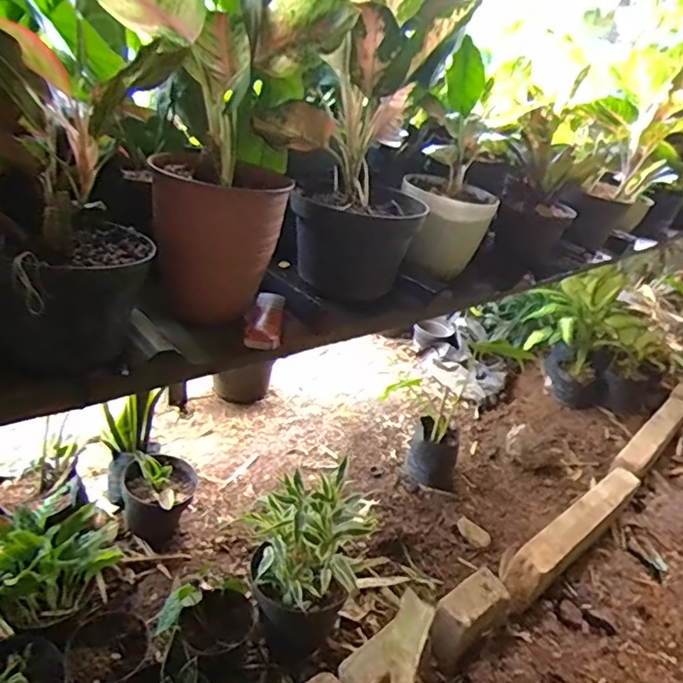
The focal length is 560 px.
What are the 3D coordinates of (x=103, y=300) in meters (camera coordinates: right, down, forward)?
(-0.239, -0.041, 0.560)

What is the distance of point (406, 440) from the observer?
181.5 cm

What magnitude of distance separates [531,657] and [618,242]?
3.328 feet

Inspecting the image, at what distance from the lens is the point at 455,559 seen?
140.7cm

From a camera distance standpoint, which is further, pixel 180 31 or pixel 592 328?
pixel 592 328

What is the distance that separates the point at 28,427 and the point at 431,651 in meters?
1.178

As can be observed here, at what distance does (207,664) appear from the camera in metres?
1.020

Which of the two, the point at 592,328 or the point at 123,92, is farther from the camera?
the point at 592,328

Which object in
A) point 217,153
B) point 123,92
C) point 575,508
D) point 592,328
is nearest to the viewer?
point 123,92

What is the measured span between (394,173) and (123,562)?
1.034m

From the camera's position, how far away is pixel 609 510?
1.413 metres

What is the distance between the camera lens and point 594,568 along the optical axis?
4.629 feet

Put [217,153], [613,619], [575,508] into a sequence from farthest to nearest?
[575,508] → [613,619] → [217,153]

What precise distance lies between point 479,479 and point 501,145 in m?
0.977

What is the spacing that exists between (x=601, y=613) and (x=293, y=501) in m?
0.809

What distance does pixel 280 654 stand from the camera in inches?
43.62

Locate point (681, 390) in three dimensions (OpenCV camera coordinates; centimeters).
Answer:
(126.5, 18.4, 207.3)

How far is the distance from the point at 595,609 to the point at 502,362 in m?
1.082

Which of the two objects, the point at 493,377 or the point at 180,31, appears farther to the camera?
the point at 493,377

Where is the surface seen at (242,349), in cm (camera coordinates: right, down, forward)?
(-12.5, 1.0, 70.8)

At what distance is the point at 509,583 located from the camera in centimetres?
123.9

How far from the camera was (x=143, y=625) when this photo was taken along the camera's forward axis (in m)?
1.034

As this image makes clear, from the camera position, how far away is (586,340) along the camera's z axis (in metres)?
2.132
